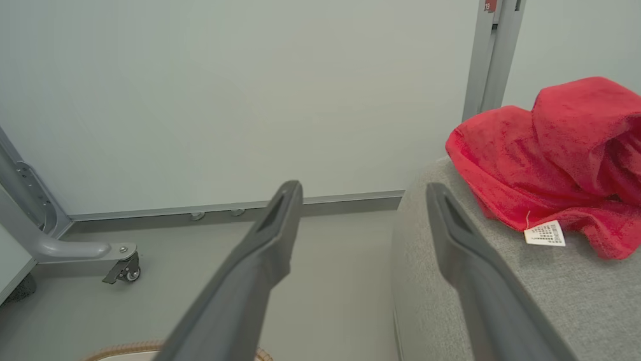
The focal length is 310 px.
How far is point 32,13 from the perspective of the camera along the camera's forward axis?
539 millimetres

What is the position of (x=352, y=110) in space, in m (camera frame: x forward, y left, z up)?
(0.632, -0.068, 0.144)

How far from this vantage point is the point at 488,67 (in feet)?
1.882

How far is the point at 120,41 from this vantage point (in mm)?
567

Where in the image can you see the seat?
(613, 313)

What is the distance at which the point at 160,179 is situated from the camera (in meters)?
0.747

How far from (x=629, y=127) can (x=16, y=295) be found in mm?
1051

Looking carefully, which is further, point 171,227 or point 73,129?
point 171,227

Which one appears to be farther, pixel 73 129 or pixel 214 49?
pixel 73 129

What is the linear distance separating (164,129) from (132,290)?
0.351m

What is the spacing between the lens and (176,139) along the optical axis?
68.3 cm

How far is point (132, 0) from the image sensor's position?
525 mm

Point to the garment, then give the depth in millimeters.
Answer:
[575,160], 200 millimeters

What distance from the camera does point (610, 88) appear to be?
19.3 centimetres

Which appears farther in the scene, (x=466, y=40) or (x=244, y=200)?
(x=244, y=200)

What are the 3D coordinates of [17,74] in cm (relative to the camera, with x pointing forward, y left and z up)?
(60.7, 56.8, 19.9)

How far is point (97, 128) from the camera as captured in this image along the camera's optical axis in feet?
2.201

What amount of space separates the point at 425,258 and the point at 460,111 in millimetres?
426

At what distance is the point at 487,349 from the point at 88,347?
2.532ft
